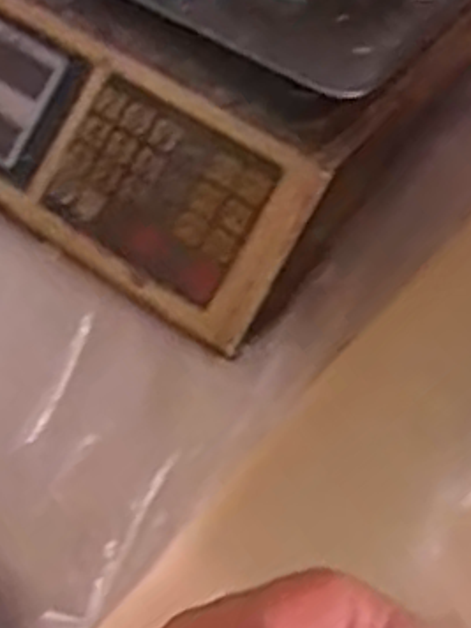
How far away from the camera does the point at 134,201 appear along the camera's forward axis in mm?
512

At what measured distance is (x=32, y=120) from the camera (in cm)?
53.8

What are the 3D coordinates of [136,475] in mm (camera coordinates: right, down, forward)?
(-42, 69, 458)

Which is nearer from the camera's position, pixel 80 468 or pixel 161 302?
pixel 80 468

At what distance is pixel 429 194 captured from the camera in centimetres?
55.8

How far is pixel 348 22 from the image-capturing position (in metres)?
0.517

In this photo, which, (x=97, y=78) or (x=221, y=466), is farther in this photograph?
(x=97, y=78)

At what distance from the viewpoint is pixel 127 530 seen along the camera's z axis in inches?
17.77

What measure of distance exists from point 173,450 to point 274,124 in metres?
0.159

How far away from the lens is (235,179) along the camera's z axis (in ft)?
1.623

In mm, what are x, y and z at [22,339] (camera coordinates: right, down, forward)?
(-99, 12, 491)

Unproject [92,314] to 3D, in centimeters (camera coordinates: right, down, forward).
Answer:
(-6.8, 0.0, 50.5)

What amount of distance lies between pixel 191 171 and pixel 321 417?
13.3 cm

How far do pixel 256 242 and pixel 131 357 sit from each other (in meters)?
0.078

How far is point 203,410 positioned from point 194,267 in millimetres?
70

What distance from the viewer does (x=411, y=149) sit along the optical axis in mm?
560

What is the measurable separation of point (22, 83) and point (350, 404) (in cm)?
23.8

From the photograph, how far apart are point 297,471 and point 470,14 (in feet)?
0.852

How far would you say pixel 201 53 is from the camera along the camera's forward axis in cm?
51.0

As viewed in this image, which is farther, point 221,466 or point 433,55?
point 433,55

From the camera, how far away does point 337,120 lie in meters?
0.494
